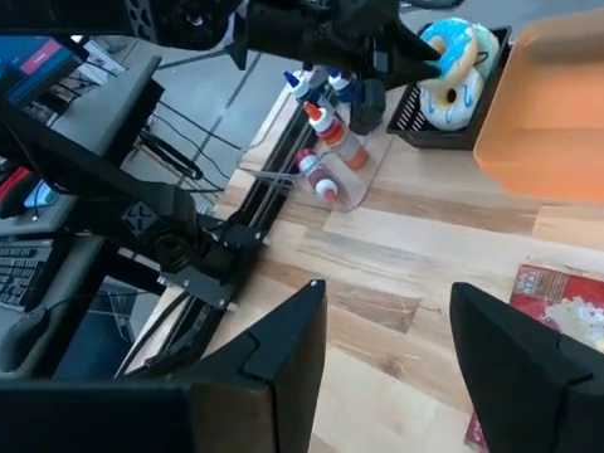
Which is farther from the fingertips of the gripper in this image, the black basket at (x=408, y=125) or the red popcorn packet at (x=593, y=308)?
the black basket
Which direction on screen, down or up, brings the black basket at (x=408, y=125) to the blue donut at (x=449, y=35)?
up
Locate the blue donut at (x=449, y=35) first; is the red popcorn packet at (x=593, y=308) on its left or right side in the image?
right
